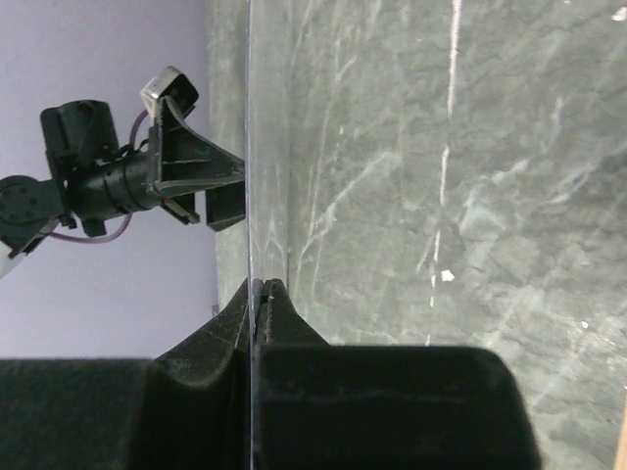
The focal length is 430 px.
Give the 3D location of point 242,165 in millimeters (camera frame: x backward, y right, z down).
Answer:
(-367, -62, -60)

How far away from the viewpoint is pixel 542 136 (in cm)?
16.3

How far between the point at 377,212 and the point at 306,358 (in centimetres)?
23.5

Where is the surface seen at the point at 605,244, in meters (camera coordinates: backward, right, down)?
(-0.147, 0.096, 0.003)

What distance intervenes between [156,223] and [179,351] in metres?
0.62

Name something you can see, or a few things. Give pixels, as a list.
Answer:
- clear pane (250,147)

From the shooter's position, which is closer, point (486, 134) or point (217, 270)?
point (486, 134)

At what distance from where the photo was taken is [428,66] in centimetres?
21.2

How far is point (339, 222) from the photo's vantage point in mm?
308

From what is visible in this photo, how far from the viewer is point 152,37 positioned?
59.4cm

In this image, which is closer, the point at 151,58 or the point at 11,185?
the point at 11,185

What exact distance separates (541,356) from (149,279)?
618mm

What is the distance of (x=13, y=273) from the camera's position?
0.58 meters

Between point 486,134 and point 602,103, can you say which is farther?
point 486,134

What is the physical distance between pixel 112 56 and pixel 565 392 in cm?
64.1

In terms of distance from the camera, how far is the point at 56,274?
2.000 ft

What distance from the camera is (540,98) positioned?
162 mm

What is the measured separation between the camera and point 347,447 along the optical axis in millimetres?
30
